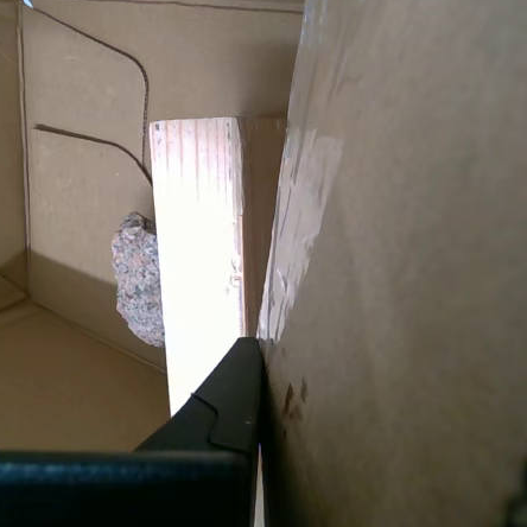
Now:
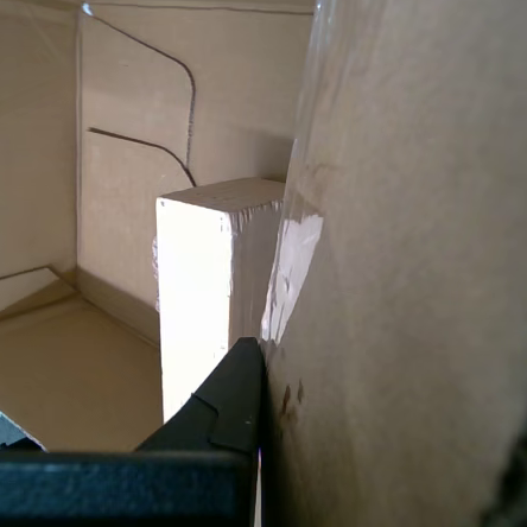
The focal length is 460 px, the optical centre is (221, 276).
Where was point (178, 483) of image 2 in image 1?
on the gripper
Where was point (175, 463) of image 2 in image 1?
on the gripper
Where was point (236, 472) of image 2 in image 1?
on the gripper
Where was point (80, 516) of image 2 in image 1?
on the gripper
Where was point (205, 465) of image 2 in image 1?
on the gripper
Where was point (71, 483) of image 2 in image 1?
on the gripper
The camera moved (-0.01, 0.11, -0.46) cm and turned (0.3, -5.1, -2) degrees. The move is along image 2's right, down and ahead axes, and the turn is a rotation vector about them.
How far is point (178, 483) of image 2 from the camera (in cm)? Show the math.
Match in image 1: it moves with the camera, so can't triangulate
Estimated depth ≈ 3.3 cm
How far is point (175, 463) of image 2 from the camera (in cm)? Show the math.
Match in image 1: it moves with the camera, so can't triangulate
Estimated depth ≈ 3.3 cm
